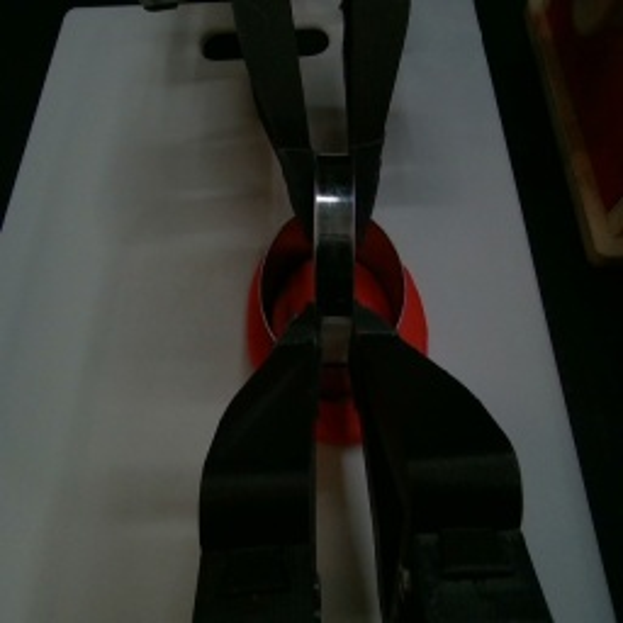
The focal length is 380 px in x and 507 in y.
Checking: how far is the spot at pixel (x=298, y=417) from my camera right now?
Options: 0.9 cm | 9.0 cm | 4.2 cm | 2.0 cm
9.0 cm

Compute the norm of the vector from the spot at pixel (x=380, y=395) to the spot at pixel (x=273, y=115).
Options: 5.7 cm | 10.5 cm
10.5 cm

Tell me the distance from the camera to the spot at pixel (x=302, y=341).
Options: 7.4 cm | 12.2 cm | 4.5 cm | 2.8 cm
12.2 cm

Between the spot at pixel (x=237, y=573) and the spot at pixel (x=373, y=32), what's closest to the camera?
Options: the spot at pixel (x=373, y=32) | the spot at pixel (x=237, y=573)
the spot at pixel (x=237, y=573)

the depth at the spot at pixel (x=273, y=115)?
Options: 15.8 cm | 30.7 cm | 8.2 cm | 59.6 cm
15.8 cm

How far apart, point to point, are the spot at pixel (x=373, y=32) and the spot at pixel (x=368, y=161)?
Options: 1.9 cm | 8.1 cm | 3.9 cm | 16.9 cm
3.9 cm

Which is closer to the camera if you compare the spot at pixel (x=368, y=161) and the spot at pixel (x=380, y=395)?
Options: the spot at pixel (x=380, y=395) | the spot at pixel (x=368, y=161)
the spot at pixel (x=380, y=395)

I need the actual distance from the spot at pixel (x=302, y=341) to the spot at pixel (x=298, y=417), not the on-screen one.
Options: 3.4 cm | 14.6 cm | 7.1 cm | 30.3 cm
3.4 cm

